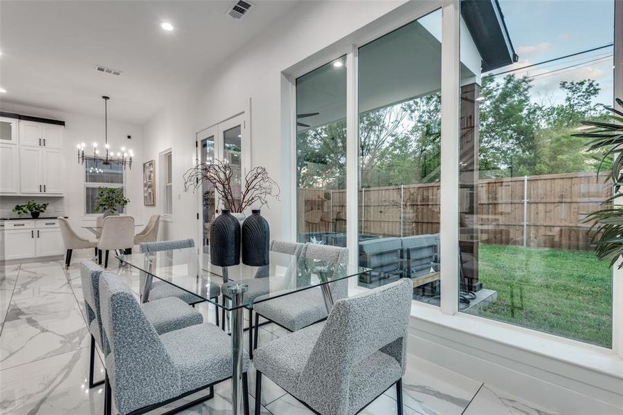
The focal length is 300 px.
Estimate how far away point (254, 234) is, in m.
1.93
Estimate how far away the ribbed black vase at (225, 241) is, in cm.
188.5
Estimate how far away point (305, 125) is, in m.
3.25
